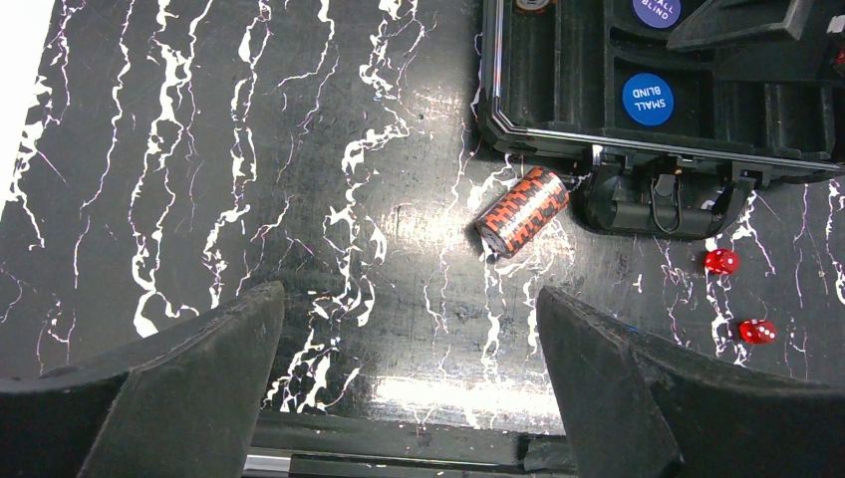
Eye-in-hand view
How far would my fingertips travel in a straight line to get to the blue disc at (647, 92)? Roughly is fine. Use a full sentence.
The blue disc at (647, 92) sits 34 cm from the gripper's fingertips.
